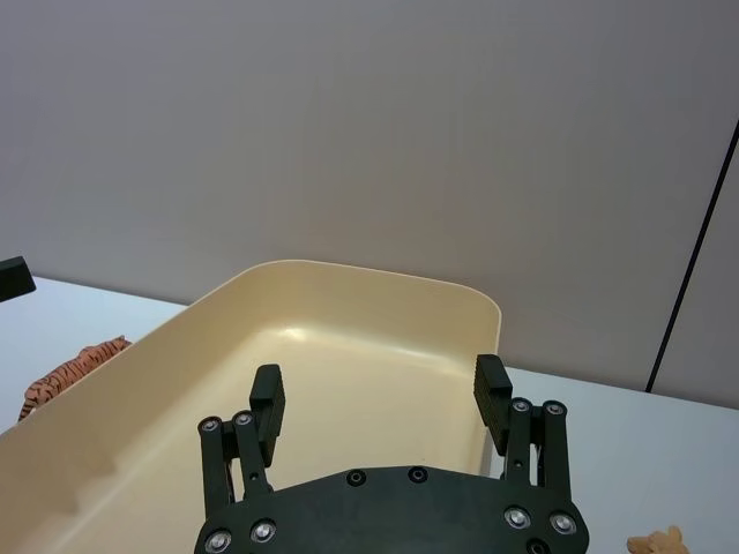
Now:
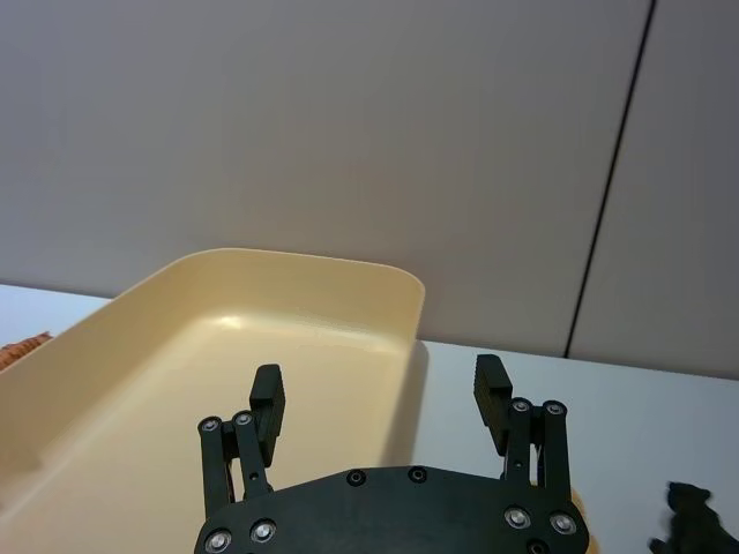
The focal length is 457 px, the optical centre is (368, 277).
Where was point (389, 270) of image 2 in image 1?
[462, 290]
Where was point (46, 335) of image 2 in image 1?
[122, 339]
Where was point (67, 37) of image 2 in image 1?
[156, 51]
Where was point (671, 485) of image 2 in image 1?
out of view
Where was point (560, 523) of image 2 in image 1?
on the gripper
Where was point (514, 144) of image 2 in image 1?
[608, 162]
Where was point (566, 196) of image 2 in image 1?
[663, 219]
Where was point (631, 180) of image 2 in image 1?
out of view
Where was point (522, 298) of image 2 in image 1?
[605, 325]
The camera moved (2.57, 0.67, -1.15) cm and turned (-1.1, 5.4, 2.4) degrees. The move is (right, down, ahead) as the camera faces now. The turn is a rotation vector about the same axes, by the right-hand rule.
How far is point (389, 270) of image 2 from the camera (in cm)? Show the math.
Match in image 1: (462, 290)
Lens distortion: small
With the camera's turn undone = (462, 290) rotated by (1.1, -5.4, -2.4) degrees = (418, 278)
Parallax in x = 418 - 389 = 29 px
Pixels from centre = 418 - 368 = 50 px
Depth = (focal length * move right - pixels from centre * move ahead) / parallax = (457 * 2.57 - 50 * (-1.15)) / 29 = (1174.49 - (-57.5)) / 29 = 1231.99 / 29 = 42.5 cm
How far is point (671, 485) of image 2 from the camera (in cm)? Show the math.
Match in image 1: out of view, so can't triangulate
Estimated depth ≈ 26.7 cm
